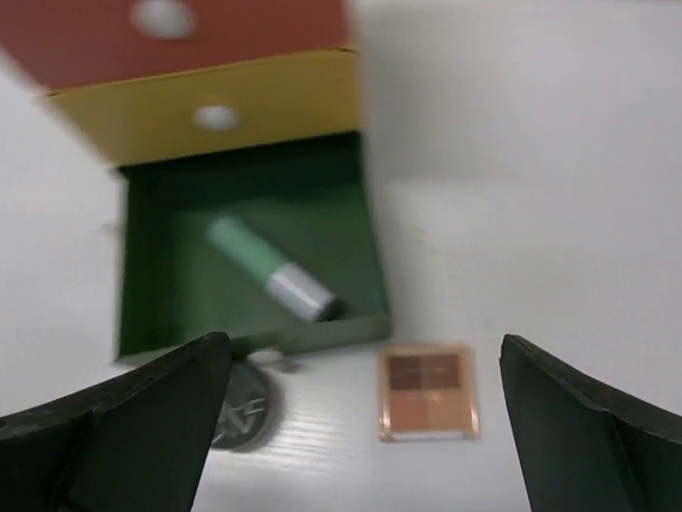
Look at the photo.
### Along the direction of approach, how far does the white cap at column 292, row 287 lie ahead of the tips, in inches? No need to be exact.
about 5 in

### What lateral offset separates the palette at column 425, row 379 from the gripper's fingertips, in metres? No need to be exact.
right 0.04 m

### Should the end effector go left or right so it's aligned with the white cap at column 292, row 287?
left

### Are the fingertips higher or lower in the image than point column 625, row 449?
higher

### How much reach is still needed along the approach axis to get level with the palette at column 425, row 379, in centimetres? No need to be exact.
about 9 cm

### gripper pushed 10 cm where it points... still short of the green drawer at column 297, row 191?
yes

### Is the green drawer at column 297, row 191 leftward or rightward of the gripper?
left

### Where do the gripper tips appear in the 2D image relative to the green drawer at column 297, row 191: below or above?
below

